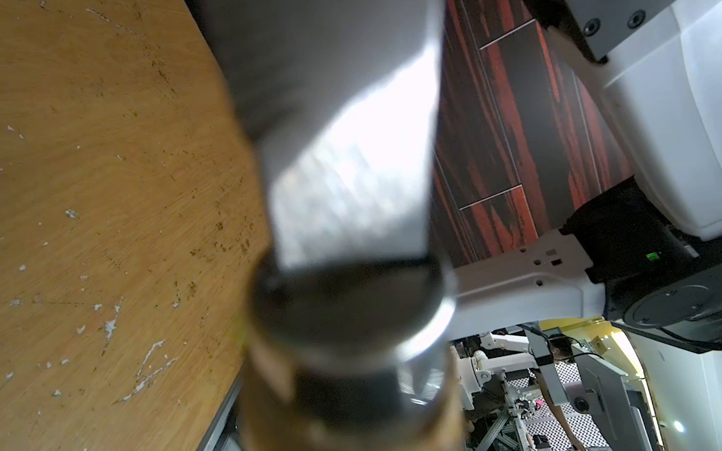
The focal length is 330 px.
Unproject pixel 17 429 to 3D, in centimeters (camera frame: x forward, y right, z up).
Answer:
(18.0, -19.9, -11.0)

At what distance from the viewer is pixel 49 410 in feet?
0.641

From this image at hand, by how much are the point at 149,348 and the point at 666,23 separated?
37.4cm

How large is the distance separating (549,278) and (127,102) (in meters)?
0.420

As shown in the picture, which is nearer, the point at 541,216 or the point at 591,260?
the point at 591,260

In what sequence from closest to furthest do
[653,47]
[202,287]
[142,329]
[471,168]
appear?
[653,47] < [142,329] < [202,287] < [471,168]

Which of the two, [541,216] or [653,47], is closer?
[653,47]

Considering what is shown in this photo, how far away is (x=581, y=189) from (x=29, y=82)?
2.354ft

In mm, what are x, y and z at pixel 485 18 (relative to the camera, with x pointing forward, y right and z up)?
(492, 179, 285)

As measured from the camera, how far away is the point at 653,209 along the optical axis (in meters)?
0.247

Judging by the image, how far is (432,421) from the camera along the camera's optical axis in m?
0.075

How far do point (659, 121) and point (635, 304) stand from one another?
126 millimetres

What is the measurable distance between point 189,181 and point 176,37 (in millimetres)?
209

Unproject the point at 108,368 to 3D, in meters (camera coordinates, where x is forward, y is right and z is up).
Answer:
(0.233, -0.187, -0.099)

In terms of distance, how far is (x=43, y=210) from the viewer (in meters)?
0.223

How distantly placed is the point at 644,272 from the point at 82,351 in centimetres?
39.3

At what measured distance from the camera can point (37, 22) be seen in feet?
0.844

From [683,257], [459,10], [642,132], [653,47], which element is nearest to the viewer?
[653,47]

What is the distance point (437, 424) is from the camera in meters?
0.076

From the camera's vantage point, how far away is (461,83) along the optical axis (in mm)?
530

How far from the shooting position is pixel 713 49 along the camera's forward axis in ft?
0.518

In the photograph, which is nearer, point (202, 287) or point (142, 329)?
point (142, 329)

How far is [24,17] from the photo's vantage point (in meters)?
0.249
